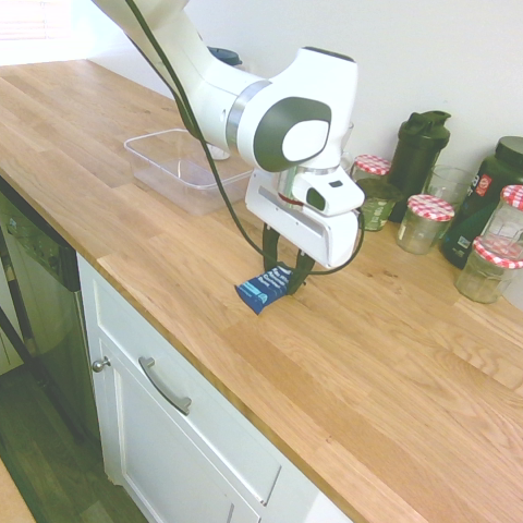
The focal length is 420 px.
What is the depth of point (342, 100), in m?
0.49
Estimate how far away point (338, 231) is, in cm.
53.6
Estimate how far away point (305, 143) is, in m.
0.47
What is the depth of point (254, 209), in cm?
67.4
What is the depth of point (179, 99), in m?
0.51
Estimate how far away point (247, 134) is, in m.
0.45
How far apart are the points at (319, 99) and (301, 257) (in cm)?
23.1
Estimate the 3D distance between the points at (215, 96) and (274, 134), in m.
0.10
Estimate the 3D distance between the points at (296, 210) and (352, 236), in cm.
8.6
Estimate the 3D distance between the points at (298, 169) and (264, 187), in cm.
10.9
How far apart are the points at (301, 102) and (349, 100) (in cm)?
8.8
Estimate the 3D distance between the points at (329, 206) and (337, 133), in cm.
8.8
